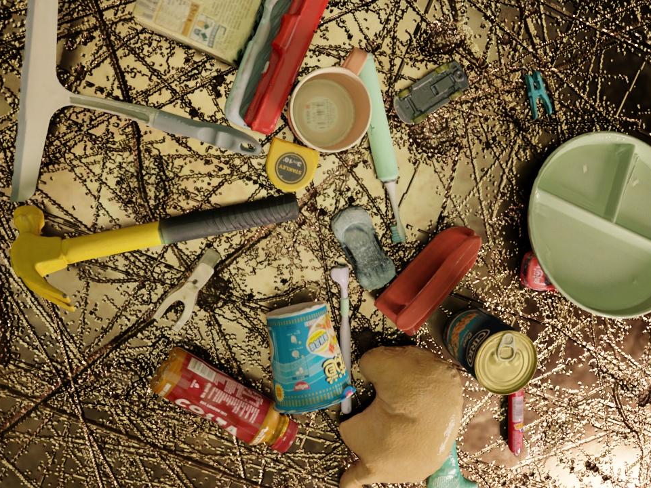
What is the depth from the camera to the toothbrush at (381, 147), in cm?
72.4
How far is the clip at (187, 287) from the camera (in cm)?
71.0
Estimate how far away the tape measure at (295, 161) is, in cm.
70.7
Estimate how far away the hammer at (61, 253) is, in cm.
67.4
